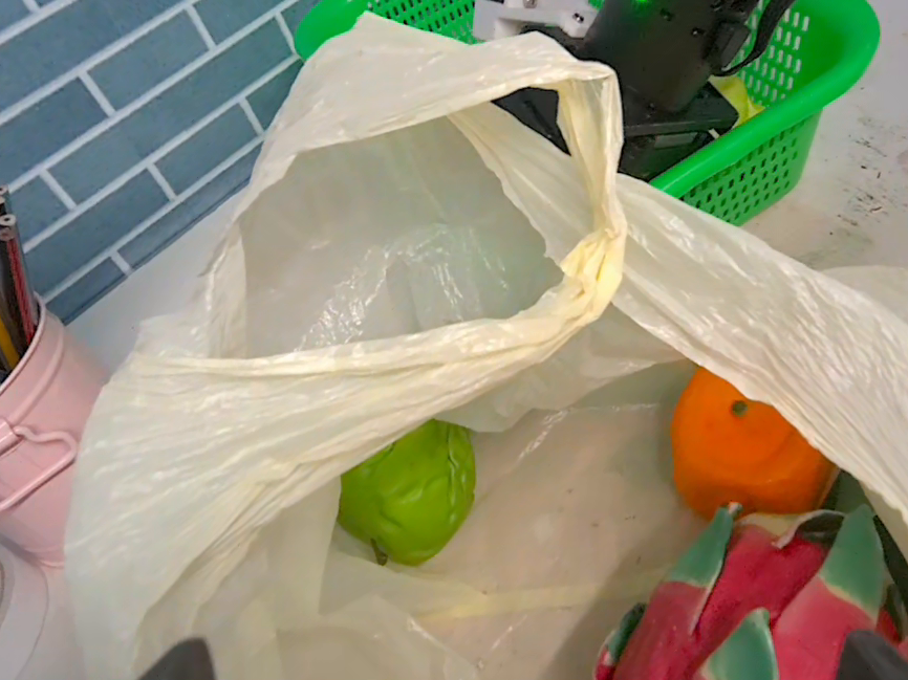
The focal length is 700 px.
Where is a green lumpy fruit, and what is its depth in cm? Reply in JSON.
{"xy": [411, 492], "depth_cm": 31.7}
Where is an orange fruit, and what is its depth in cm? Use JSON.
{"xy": [743, 443], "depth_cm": 29.3}
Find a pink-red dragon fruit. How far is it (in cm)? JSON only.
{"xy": [728, 660], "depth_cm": 20.2}
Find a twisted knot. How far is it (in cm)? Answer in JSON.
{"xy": [602, 270], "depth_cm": 17.6}
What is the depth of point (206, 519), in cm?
14.9
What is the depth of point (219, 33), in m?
0.578
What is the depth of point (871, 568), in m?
0.226
